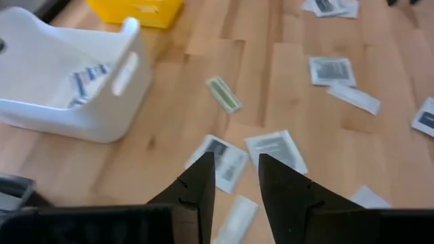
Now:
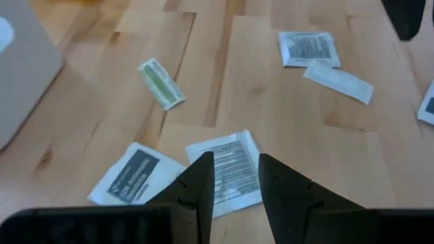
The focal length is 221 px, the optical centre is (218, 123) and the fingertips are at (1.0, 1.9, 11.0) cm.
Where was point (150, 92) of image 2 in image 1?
[216, 100]
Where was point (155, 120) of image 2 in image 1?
[222, 120]
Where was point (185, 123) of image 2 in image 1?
[243, 123]
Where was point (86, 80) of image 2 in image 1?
[170, 90]
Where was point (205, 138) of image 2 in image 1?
[258, 134]
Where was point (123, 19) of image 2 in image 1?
[190, 44]
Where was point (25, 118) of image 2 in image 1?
[134, 116]
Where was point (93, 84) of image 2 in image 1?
[175, 93]
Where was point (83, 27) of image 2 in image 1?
[161, 50]
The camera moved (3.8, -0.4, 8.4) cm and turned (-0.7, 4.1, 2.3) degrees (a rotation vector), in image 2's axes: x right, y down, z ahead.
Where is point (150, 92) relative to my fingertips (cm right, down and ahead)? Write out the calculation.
In image 1: (216, 100)
Lens distortion: small
Without the rotation = (216, 100) rotated by (0.7, -4.1, -2.3) degrees = (199, 98)
Parallax in x = 199 - 150 = 49 px
Pixels from centre = 199 - 218 = -19 px
Depth = (focal length * move right - pixels from centre * move ahead) / parallax = (221 * 3.8 - (-19) * 8.4) / 49 = (839.8 - (-159.6)) / 49 = 999.4 / 49 = 20.4 cm
Right of the camera = (x - centre x) * depth / focal length = (150 - 218) * 20.4 / 221 = -6.3 cm
Down from the camera = (y - centre y) * depth / focal length = (92 - 123) * 20.4 / 221 = -2.9 cm
Offset = (right, down, depth) - fingertips = (-6.3, -2.9, 20.4) - (1.0, 1.9, 11.0) = (-7.3, -4.8, 9.4) cm
Between the fingers? no
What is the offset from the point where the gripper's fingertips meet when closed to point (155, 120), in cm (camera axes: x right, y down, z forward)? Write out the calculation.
In image 1: (222, 120)
Lens distortion: small
Without the rotation = (222, 120) rotated by (0.7, -4.1, -2.3) degrees = (206, 117)
Parallax in x = 206 - 155 = 51 px
Pixels from centre = 206 - 218 = -12 px
Depth = (focal length * move right - pixels from centre * move ahead) / parallax = (221 * 3.8 - (-12) * 8.4) / 51 = (839.8 - (-100.8)) / 51 = 940.6 / 51 = 18.4 cm
Right of the camera = (x - centre x) * depth / focal length = (155 - 218) * 18.4 / 221 = -5.2 cm
Down from the camera = (y - centre y) * depth / focal length = (120 - 123) * 18.4 / 221 = -0.2 cm
Offset = (right, down, depth) - fingertips = (-5.2, -0.2, 18.4) - (1.0, 1.9, 11.0) = (-6.2, -2.1, 7.4) cm
Between the fingers? no
